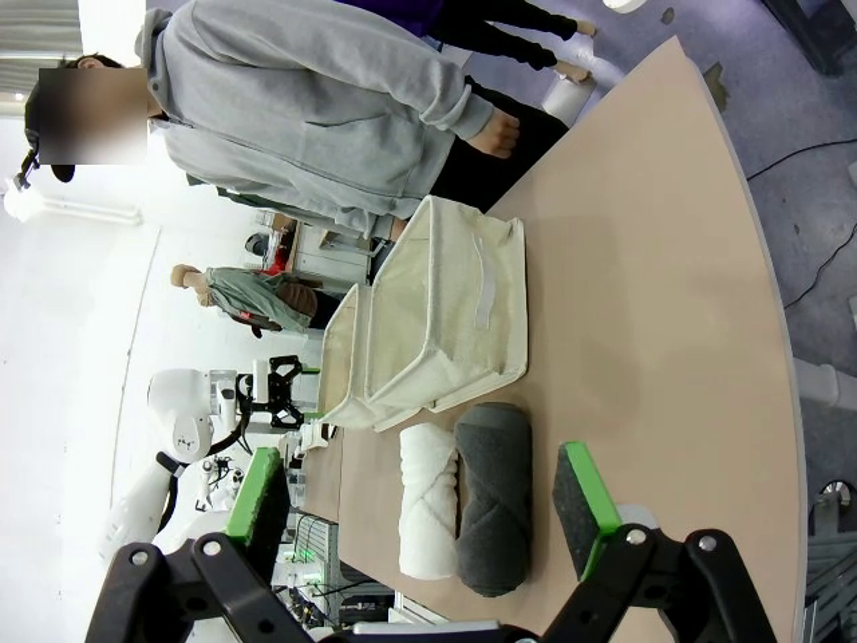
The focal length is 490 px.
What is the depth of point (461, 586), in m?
0.605
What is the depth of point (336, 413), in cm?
88.6
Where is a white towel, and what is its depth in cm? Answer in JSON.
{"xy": [430, 456], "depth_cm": 64.1}
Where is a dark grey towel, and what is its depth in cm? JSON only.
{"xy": [492, 434], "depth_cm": 50.8}
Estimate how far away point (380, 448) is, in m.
1.018
